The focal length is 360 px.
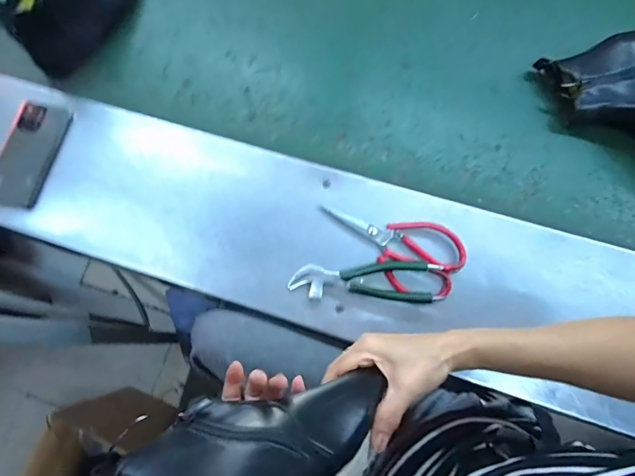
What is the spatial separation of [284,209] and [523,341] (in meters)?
0.33

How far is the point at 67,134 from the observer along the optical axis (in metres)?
0.53

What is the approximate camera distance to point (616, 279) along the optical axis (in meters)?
0.51

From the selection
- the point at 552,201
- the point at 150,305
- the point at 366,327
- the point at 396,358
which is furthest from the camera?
the point at 150,305

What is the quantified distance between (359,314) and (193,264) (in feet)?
0.79

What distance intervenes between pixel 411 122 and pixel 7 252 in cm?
128.2

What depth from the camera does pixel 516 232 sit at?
1.710 ft

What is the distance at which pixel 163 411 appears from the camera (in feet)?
3.57

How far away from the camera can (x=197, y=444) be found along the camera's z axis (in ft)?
0.91

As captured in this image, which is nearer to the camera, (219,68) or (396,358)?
(396,358)

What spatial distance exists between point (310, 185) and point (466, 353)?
11.78 inches

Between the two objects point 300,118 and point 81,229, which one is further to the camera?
point 300,118

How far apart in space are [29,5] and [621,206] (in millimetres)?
919

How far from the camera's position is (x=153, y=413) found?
1048 millimetres

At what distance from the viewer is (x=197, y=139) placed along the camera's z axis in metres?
0.53

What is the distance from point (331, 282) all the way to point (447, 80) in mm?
394

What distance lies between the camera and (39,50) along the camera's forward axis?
0.53m

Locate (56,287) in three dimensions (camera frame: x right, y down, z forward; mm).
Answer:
(-937, 177, 1192)

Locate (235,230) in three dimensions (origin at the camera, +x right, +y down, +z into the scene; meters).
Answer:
(-0.121, -0.010, 0.514)

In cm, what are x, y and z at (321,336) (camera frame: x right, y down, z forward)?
(0.4, 13.4, 48.6)

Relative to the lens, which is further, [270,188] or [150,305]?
[150,305]

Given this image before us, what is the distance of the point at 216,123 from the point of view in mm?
580

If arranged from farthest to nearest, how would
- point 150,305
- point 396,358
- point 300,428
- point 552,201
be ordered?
point 150,305, point 552,201, point 396,358, point 300,428
